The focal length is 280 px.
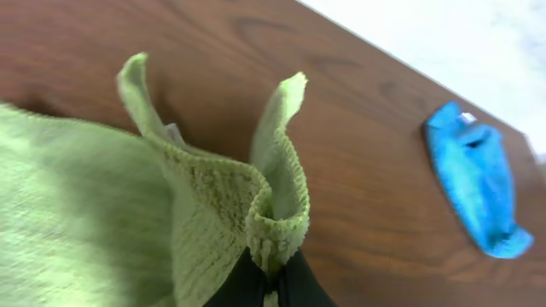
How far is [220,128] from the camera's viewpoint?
24.6 cm

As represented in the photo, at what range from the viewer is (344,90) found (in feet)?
1.201

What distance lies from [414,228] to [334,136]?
0.490 feet

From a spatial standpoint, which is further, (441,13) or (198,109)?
(441,13)

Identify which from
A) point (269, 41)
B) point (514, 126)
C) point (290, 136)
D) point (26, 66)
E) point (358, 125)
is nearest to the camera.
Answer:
point (26, 66)

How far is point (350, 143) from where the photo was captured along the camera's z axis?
0.331 m

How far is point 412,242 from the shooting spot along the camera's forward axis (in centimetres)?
32.2

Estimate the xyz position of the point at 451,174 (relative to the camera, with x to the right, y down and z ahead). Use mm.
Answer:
(264, 32, 400)

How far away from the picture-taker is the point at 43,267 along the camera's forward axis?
12.0 centimetres

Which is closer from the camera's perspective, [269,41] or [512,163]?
[269,41]

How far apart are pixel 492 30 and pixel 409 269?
42.3 cm

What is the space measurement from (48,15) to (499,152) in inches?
25.21

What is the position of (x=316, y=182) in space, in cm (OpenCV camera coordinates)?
(4.7, 3.0, 28.0)

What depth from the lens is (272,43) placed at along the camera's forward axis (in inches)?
12.91

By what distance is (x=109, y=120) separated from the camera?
20.0cm

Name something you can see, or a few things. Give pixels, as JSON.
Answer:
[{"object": "cloth", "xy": [201, 200]}]

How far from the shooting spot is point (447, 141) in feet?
1.360

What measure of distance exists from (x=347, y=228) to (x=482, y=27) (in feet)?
1.398
